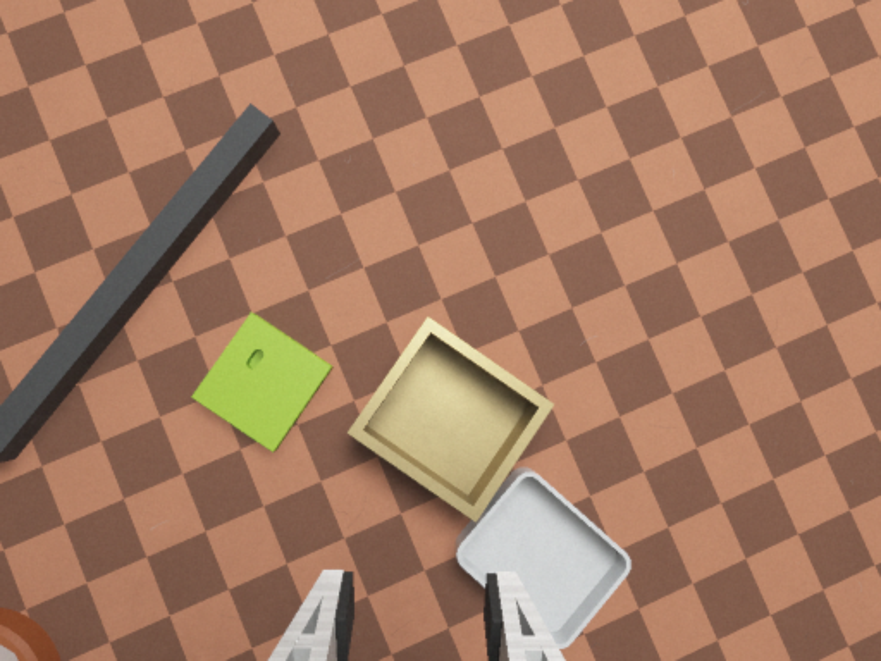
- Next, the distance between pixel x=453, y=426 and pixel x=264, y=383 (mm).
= 118
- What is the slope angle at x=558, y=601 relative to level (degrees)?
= 0
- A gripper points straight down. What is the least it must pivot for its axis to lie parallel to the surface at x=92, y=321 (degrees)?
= 89
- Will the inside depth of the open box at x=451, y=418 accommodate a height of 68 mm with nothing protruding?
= No
